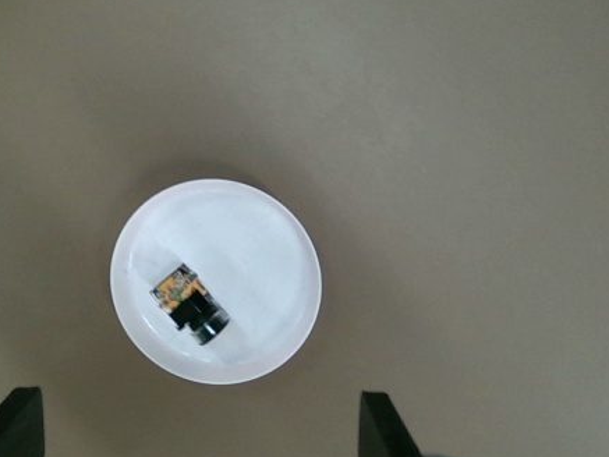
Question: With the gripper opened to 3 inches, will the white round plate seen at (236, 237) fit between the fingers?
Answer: no

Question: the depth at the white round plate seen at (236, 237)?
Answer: Roughly 474 millimeters.

